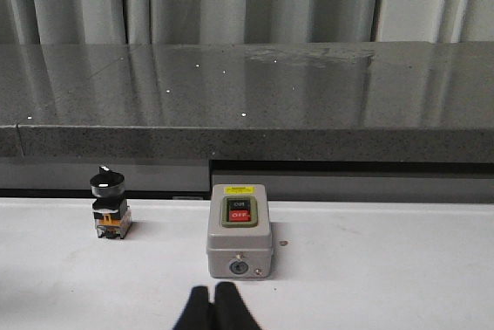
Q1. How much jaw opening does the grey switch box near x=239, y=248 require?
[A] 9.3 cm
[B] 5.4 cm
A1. B

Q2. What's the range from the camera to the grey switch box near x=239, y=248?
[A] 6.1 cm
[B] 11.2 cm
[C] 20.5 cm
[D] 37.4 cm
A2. D

